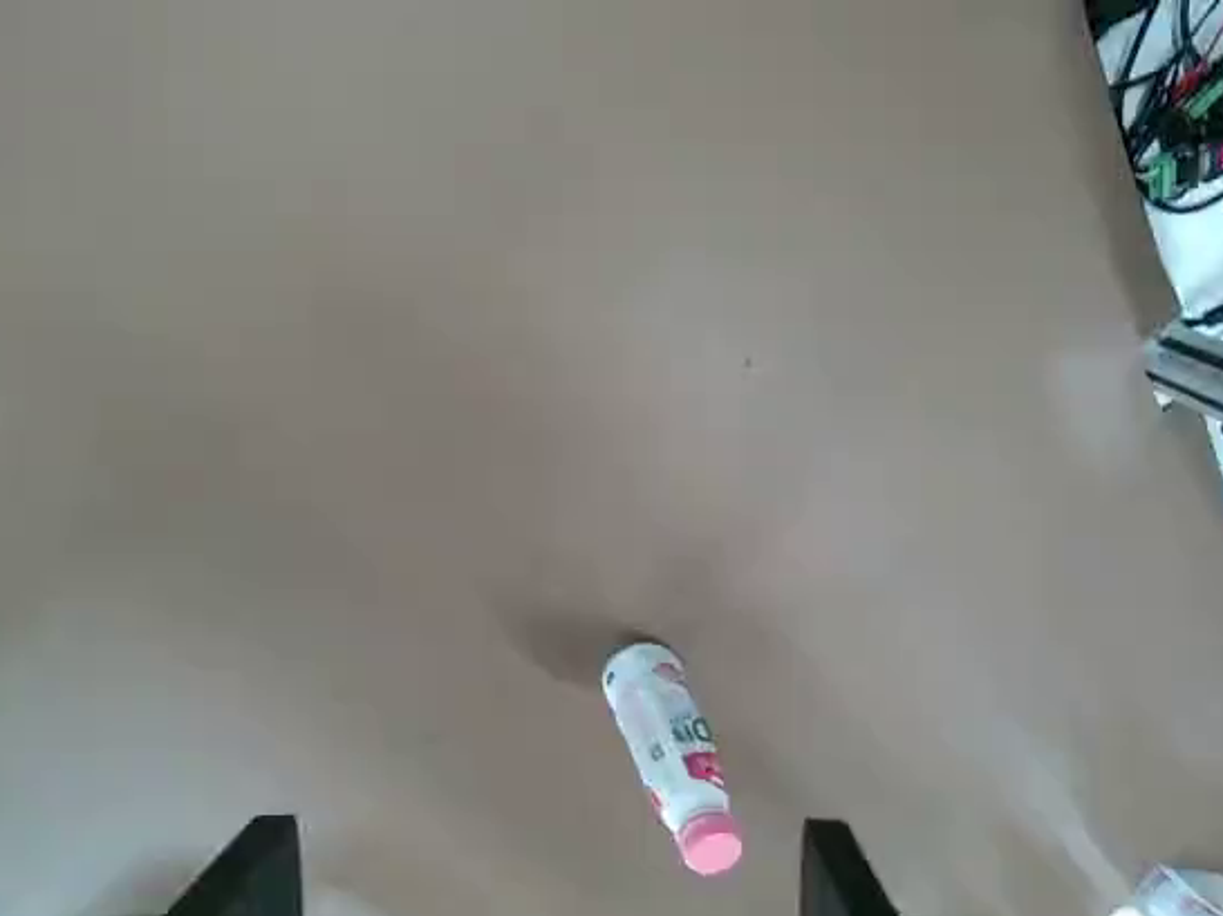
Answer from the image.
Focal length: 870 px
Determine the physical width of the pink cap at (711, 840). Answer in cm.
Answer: 4.1 cm
